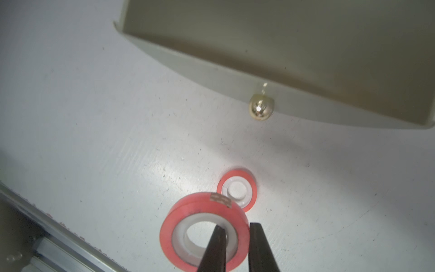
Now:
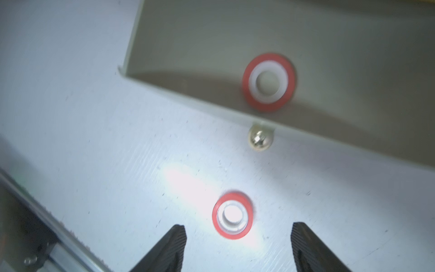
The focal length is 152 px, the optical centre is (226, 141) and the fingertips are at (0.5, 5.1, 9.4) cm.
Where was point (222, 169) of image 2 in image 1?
[224, 147]
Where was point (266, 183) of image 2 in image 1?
[268, 158]
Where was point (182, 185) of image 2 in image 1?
[184, 165]
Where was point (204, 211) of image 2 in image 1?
[208, 189]
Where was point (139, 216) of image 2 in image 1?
[139, 200]
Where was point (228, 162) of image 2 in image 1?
[230, 139]
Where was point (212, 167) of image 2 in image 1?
[215, 146]
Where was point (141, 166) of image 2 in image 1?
[138, 148]
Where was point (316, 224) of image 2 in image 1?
[315, 194]
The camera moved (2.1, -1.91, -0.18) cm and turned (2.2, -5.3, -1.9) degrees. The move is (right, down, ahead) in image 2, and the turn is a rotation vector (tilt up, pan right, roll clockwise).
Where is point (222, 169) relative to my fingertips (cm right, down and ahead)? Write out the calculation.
Same point in image 1: (224, 147)
Lens distortion: small
With the camera's turn undone = (224, 147) rotated by (-2.2, 5.3, 1.9) degrees = (238, 153)
Disparity in x = 238 − 222 = 16 px
Pixels from centre = 238 − 226 = 12 px
Depth = (focal length × move right − pixels from centre × move ahead) ÷ disparity = (152 × 2.1 − 12 × (-0.18)) ÷ 16 = (319.2 − (-2.16)) ÷ 16 = 321.36 ÷ 16 = 20.1 cm
Right of the camera ≈ -0.5 cm
Down from the camera ≈ 3.5 cm
Offset = (right, down, depth) − fingertips = (-0.5, 3.5, 20.1) − (0.5, 5.1, 9.4) = (-1.0, -1.6, 10.7) cm
Between the fingers? no
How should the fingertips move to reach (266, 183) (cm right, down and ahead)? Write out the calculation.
Same point in image 1: (268, 158)
Lens distortion: small
With the camera's turn undone = (268, 158) rotated by (-2.2, 5.3, 1.9) degrees = (283, 166)
Disparity in x = 283 − 266 = 17 px
Pixels from centre = 283 − 226 = 57 px
Depth = (focal length × move right − pixels from centre × move ahead) ÷ disparity = (152 × 2.1 − 57 × (-0.18)) ÷ 17 = (319.2 − (-10.26)) ÷ 17 = 329.46 ÷ 17 = 19.4 cm
Right of the camera ≈ 5.1 cm
Down from the camera ≈ 5.0 cm
Offset = (right, down, depth) − fingertips = (5.1, 5.0, 19.4) − (0.5, 5.1, 9.4) = (4.6, -0.1, 10.0) cm
Between the fingers? no
